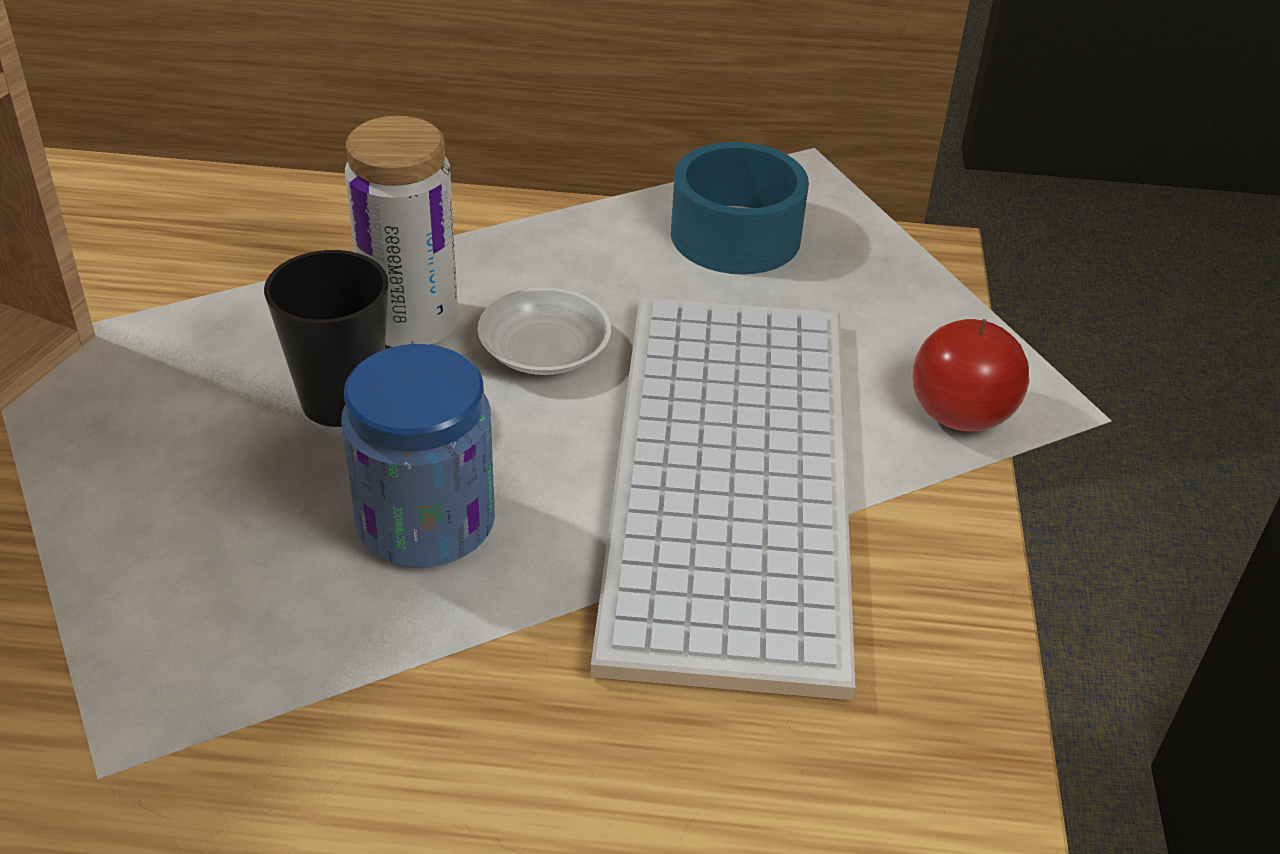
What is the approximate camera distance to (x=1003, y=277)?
80.87 inches

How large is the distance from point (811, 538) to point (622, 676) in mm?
133

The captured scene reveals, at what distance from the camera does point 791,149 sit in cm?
135.2

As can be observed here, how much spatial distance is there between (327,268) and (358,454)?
16.3 cm

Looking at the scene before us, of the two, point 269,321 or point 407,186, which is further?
point 269,321

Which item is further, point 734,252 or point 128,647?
point 734,252

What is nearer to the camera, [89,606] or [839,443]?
[89,606]

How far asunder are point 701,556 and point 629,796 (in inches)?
5.59

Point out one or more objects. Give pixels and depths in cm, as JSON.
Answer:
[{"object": "keyboard", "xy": [730, 505], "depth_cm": 78.7}, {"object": "jar", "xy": [405, 223], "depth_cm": 82.8}]

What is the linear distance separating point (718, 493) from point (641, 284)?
21.7 centimetres

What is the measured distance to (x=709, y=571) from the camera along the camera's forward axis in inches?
29.52

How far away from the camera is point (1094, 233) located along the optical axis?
2147 mm

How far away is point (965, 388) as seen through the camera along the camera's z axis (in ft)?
2.690

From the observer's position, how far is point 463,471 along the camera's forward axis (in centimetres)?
72.2

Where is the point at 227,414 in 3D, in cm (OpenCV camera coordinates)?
(-24.4, -0.7, 84.6)

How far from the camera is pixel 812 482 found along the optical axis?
79.8 cm

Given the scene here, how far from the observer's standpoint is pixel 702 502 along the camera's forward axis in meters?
0.783

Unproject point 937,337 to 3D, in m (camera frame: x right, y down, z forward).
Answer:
(0.174, -0.052, 0.839)
